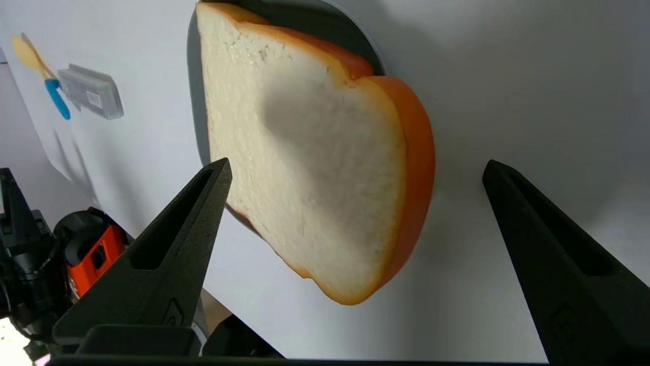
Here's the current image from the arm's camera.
camera depth of the spot at [606, 300]: 7 cm
range to the spot at [458, 276]: 15 cm
the spot at [86, 252] distance from viewpoint: 53 cm
the spot at [129, 42] distance to camera: 28 cm
camera range gap the spot at [37, 142] over the spot at [442, 317]: 50 cm
the spot at [548, 311] camera distance: 9 cm
